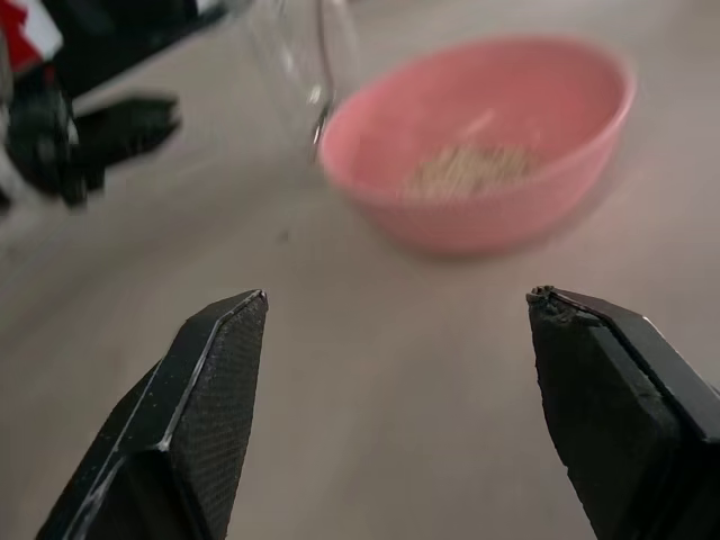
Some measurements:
### How much is the distance from the surface at (64, 142) to the surface at (613, 424)?
about 292 mm

### At what distance from the camera does the surface at (64, 142) appear?
about 252 mm

### Report the depth value at the surface at (177, 376).
about 65 mm

### closer one? the surface at (484, 140) / the surface at (613, 424)
the surface at (613, 424)

### Looking at this photo, what's the depth of the surface at (500, 136)?
about 246 mm

### Let me know the depth of the surface at (438, 162).
about 252 mm

### the depth at the surface at (431, 137)?
about 256 mm

